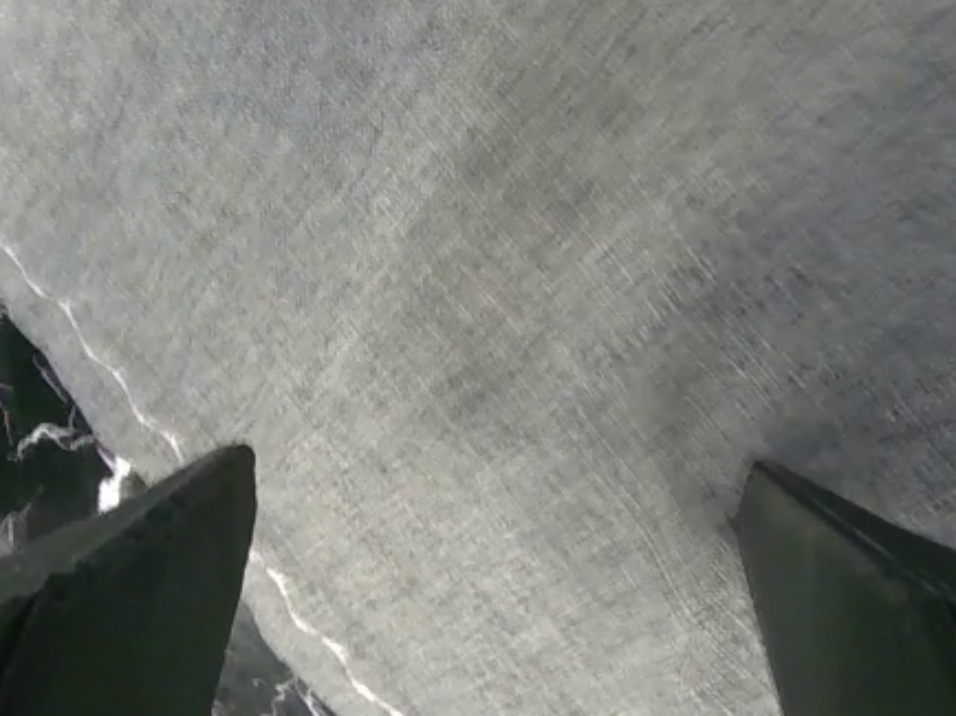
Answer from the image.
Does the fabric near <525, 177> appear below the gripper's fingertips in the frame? No.
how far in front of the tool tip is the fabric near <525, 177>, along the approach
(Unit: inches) About 1.7 in.
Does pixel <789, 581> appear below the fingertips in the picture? Yes.
